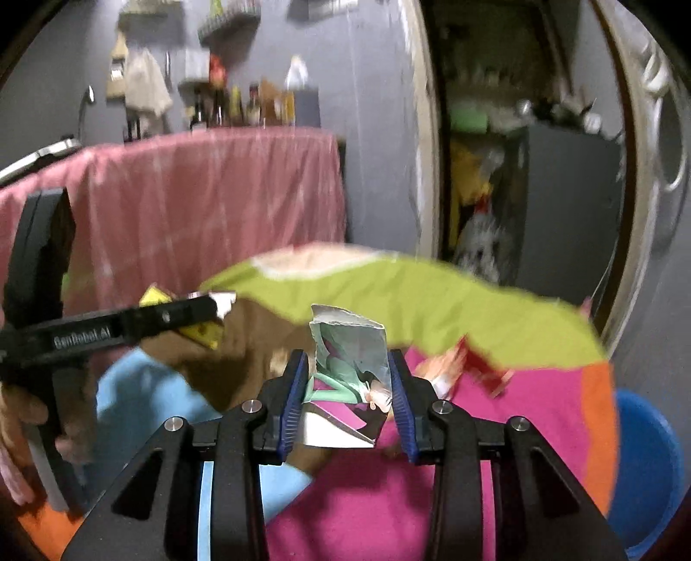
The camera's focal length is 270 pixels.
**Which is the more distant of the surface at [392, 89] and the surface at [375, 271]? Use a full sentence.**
Comparing the surface at [392, 89] with the surface at [375, 271], the object at greater depth is the surface at [392, 89].

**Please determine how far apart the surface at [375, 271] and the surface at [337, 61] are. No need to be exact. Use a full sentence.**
The direct distance between the surface at [375, 271] and the surface at [337, 61] works out to 665 mm.

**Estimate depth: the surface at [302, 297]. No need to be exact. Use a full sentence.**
The z-distance from the camera to the surface at [302, 297] is 333 mm.

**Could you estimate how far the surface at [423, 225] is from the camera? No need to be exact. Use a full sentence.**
The camera's distance to the surface at [423, 225] comes out to 707 mm.

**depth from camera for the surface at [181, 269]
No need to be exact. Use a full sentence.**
From where the picture was taken, the surface at [181, 269] is about 329 mm away.

